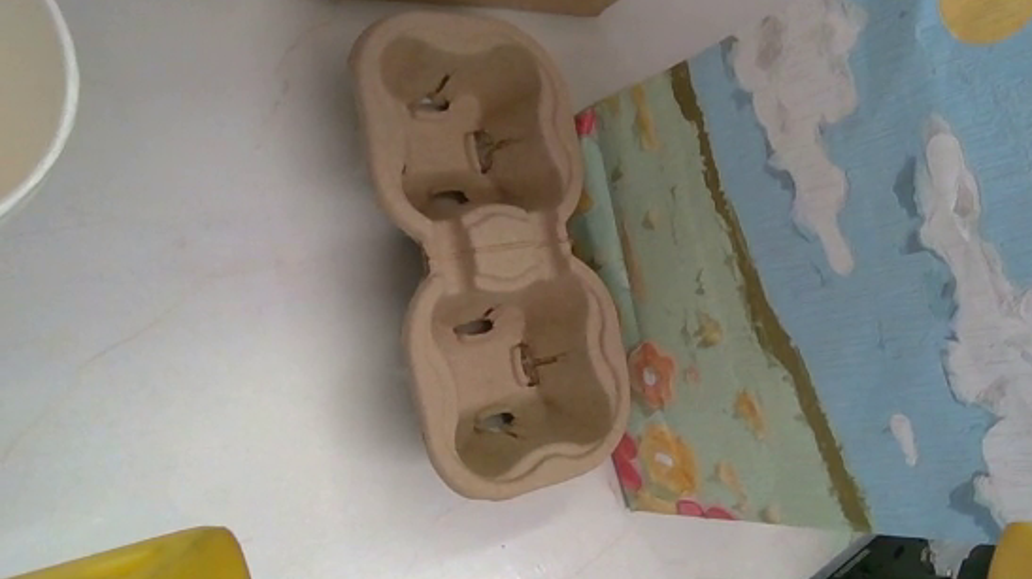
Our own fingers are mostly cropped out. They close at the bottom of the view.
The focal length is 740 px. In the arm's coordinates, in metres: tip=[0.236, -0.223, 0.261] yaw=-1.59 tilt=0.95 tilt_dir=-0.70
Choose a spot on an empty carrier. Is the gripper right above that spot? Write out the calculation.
Empty carrier: at (491, 251)
Spot straight below the gripper: (189, 504)
Error right in the image: about 0.095 m
Error up in the image: about 0.103 m
Image right, in the arm's axes = (cos(yaw), sin(yaw)) = (cos(-1.59), sin(-1.59)) = (-0.019, -1.000)
Image up, in the arm's axes = (-sin(yaw), cos(yaw)) = (1.000, -0.019)
Move = error right * image right + error up * image up = 0.095 * (-0.019, -1.000) + 0.103 * (1.000, -0.019) = (0.101, -0.097) m
New position = tip + move = (0.236, -0.223) + (0.101, -0.097) = (0.337, -0.320) m
Length of the move = sqrt(0.101^2 + (-0.097)^2) = 0.140 m
Lined up (within 0.02 m)? 0.140 >= 0.02, so no
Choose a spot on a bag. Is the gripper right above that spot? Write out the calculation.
Bag: at (906, 251)
Spot straight below the gripper: (189, 504)
Error right in the image: about 0.169 m
Error up in the image: about 0.082 m
Image right, in the arm's axes = (cos(yaw), sin(yaw)) = (cos(-1.59), sin(-1.59)) = (-0.019, -1.000)
Image up, in the arm's axes = (-sin(yaw), cos(yaw)) = (1.000, -0.019)
Move = error right * image right + error up * image up = 0.169 * (-0.019, -1.000) + 0.082 * (1.000, -0.019) = (0.079, -0.171) m
New position = tip + move = (0.236, -0.223) + (0.079, -0.171) = (0.315, -0.394) m
Length of the move = sqrt(0.079^2 + (-0.171)^2) = 0.188 m
Lined up (within 0.02 m)? 0.188 >= 0.02, so no
